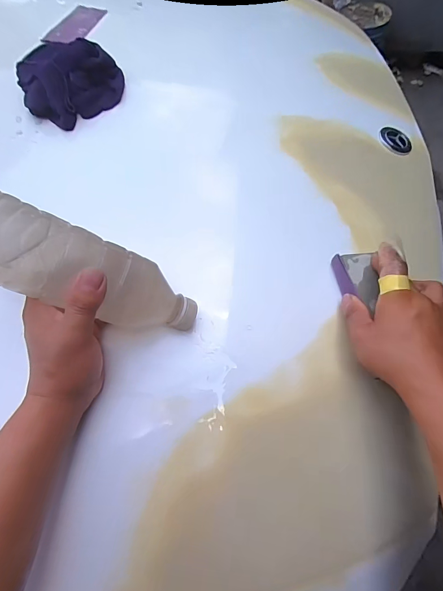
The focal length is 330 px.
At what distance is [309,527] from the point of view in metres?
0.289

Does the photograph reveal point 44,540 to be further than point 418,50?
No

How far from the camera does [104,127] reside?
47.4cm

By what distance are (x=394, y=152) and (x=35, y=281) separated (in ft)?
1.690

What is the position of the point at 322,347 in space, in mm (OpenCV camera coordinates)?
(105, 54, 346)

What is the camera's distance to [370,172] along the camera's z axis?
18.78 inches

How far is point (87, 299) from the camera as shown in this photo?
254 millimetres

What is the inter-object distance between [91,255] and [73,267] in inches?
0.67

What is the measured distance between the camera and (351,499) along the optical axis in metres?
0.305

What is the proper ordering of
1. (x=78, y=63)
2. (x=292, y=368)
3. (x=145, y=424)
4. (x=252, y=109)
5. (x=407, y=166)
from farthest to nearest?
(x=252, y=109), (x=407, y=166), (x=78, y=63), (x=292, y=368), (x=145, y=424)

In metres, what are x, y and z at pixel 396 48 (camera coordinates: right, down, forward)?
(1.099, -1.553, 2.081)

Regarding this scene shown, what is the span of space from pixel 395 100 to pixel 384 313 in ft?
1.587

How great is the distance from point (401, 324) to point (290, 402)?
0.418 feet

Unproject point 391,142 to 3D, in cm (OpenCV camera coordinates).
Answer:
(26.2, -23.6, 50.9)

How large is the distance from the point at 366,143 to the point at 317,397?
1.273 feet

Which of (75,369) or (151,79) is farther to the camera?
(151,79)

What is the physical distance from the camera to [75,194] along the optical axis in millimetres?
463

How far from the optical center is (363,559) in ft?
0.995

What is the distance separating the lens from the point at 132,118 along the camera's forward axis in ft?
1.615

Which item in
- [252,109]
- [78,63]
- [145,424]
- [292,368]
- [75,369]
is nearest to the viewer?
[75,369]

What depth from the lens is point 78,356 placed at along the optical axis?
262 mm

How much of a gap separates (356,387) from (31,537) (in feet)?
0.969
